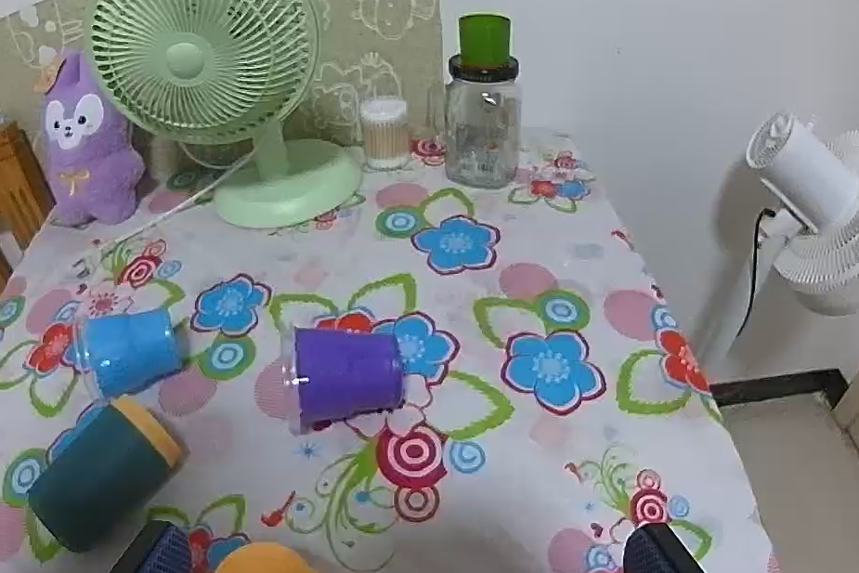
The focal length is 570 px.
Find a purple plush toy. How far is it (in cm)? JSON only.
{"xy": [93, 173], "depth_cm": 59.7}
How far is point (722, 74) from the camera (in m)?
0.654
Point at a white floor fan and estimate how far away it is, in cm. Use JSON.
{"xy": [852, 227], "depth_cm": 57.4}
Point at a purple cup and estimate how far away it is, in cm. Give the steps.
Pixel: (345, 374)
Endpoints: (289, 378), (399, 360)
Size in the image = √((399 − 289)² + (378 − 360)²) = 111 px
Real size ≈ 7.7 cm
Depth = focal length × real size / size in the image = 570 × 7.7 / 111 = 39.5 cm
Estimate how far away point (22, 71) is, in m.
0.566
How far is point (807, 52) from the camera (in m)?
0.609
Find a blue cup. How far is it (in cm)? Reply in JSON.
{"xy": [129, 353], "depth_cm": 42.4}
